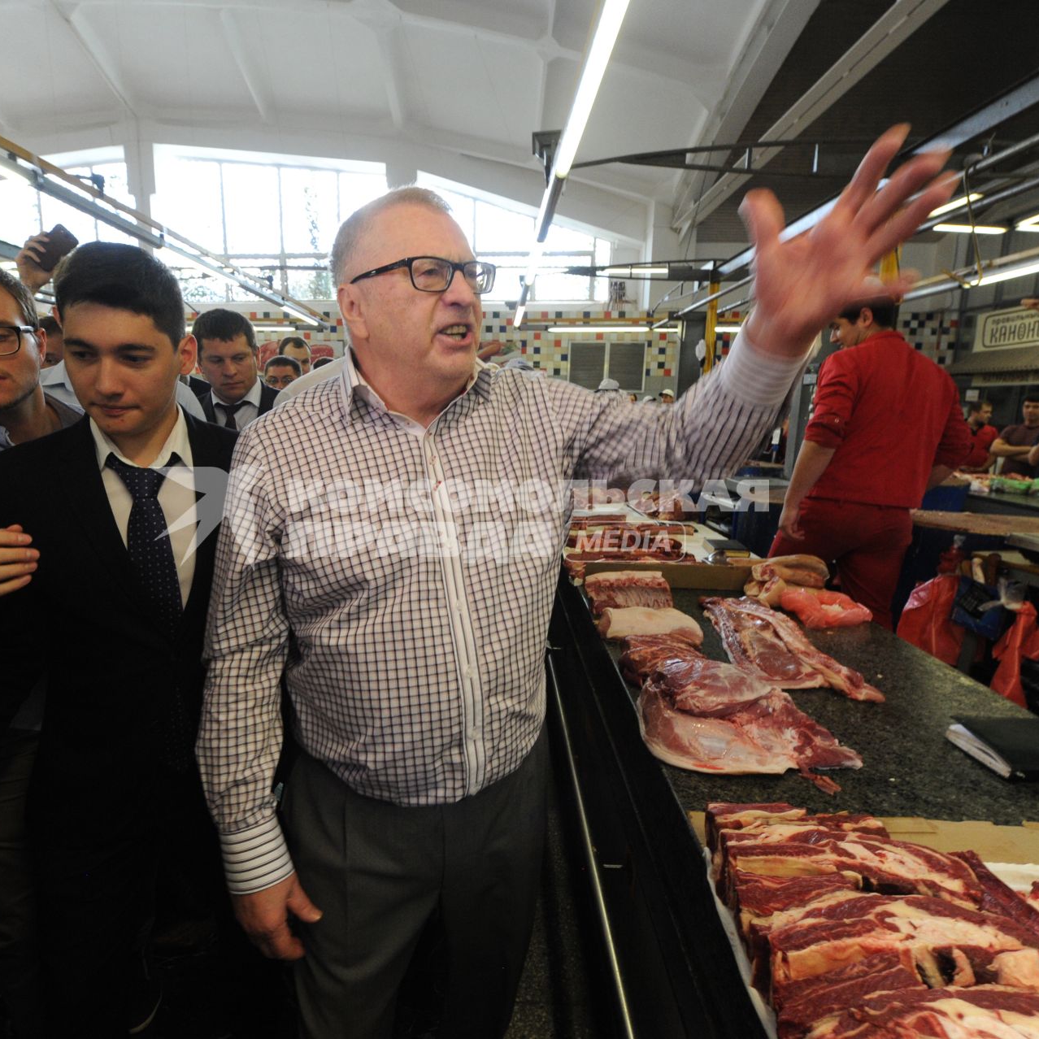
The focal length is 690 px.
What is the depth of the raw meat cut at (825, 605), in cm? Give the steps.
Endpoints: (779, 605), (872, 614)
Real size ≈ 34.7 cm
Size in pixels = √((872 - 779)² + (614 - 605)²) = 93 px
Distance = focal length × real size / size in pixels = 690 × 34.7 / 93 = 257.5 cm
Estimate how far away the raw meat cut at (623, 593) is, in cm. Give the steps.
Endpoints: (587, 596), (669, 585)
Real size ≈ 33.0 cm
Size in pixels = √((669 - 587)² + (596 - 585)²) = 83 px
Distance = focal length × real size / size in pixels = 690 × 33.0 / 83 = 274.3 cm
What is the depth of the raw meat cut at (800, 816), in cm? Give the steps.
Endpoints: (705, 830), (883, 826)
Real size ≈ 34.6 cm
Size in pixels = √((883 - 705)² + (830 - 826)²) = 178 px
Distance = focal length × real size / size in pixels = 690 × 34.6 / 178 = 134.1 cm
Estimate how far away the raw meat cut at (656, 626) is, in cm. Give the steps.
Endpoints: (596, 621), (702, 632)
Real size ≈ 37.4 cm
Size in pixels = √((702 - 596)² + (632 - 621)²) = 107 px
Distance = focal length × real size / size in pixels = 690 × 37.4 / 107 = 241.2 cm
